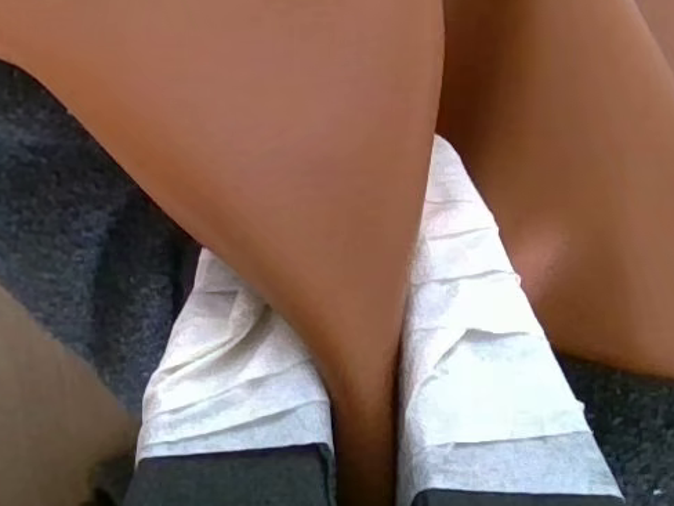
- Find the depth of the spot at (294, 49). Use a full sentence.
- The estimated depth of the spot at (294, 49) from the camera is 4 inches.
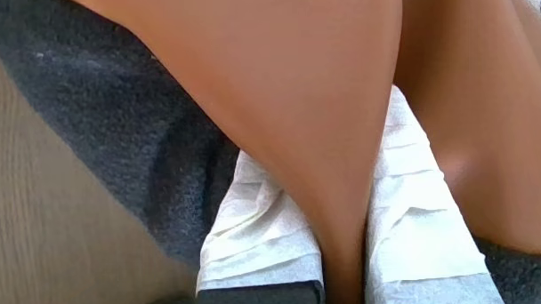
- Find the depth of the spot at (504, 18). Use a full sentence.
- The estimated depth of the spot at (504, 18) from the camera is 5 inches.
